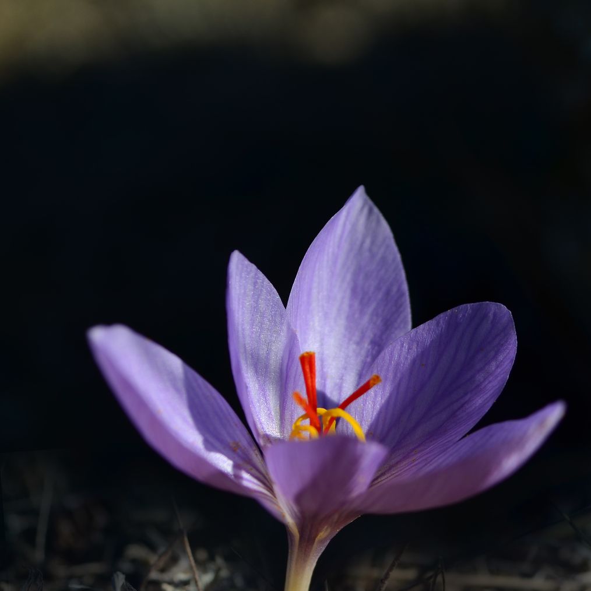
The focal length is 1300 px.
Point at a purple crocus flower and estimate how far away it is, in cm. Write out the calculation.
Position in the image: (333, 375)
Edge pixels: (125, 407), (562, 403)
Apparent span = sqrt((562 - 125)^2 + (407 - 403)^2) = 437 px
Actual span: about 5.8 cm
Distance = focal length * actual span / apparent span = 1300 * 5.8 / 437 = 17.3 cm
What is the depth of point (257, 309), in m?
0.170
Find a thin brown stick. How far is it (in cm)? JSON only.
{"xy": [194, 571], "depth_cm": 19.0}
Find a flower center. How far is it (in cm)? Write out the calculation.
Position in the image: (323, 414)
Edge pixels: (301, 354), (362, 442)
Apparent span = sqrt((362 - 301)^2 + (442 - 354)^2) = 107 px
Actual span: about 1.4 cm
Distance = focal length * actual span / apparent span = 1300 * 1.4 / 107 = 17.0 cm
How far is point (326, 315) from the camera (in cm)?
18.3
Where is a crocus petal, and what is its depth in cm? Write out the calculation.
Position in the image: (348, 296)
Edge pixels: (330, 405), (363, 189)
Apparent span = sqrt((363 - 330)^2 + (405 - 189)^2) = 219 px
Actual span: about 3.1 cm
Distance = focal length * actual span / apparent span = 1300 * 3.1 / 219 = 18.4 cm
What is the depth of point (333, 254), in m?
0.182
